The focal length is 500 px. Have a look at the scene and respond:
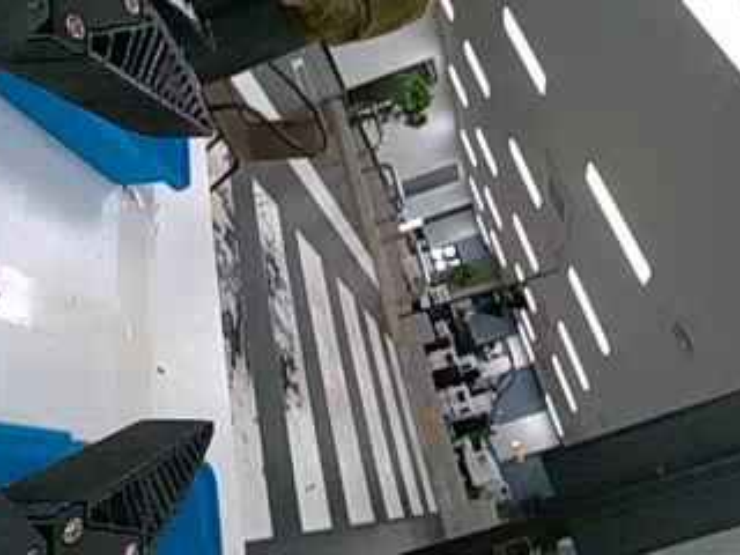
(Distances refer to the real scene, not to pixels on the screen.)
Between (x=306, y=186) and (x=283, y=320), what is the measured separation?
7.169 ft

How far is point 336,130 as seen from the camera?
777.5 cm

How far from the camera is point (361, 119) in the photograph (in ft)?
25.60

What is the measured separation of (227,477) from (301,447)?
229.8 centimetres

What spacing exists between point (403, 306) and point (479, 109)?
3.14 m

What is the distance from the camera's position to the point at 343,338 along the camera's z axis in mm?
4431

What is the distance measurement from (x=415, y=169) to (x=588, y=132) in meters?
3.72

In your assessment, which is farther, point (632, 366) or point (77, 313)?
point (632, 366)

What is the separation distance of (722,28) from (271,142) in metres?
2.21

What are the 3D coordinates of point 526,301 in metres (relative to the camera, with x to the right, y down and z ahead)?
(2.286, 0.354, 7.237)

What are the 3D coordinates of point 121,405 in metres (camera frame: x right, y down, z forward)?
(-0.235, 0.122, 0.486)

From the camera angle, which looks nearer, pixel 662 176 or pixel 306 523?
pixel 306 523

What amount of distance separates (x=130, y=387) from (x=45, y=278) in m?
0.13

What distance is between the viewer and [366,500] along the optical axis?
11.775 feet

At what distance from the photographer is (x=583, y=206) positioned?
540.1 centimetres

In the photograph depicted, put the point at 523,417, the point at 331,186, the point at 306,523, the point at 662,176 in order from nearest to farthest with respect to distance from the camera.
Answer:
the point at 306,523 < the point at 662,176 < the point at 331,186 < the point at 523,417

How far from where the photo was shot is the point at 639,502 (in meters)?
1.37

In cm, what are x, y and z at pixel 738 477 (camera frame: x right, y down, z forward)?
(105.3, 57.2, 137.0)

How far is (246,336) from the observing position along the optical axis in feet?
8.50

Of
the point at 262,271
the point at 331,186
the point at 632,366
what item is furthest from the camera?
the point at 331,186

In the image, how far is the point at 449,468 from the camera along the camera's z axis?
7015mm

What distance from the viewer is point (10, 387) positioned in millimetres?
384
